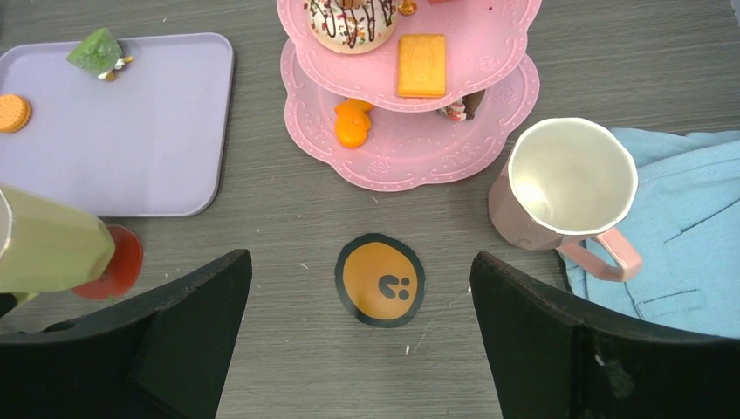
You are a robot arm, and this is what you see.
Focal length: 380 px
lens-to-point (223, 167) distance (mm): 405
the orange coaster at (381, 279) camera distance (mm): 356
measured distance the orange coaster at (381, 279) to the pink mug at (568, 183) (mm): 182
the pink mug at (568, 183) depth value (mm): 315
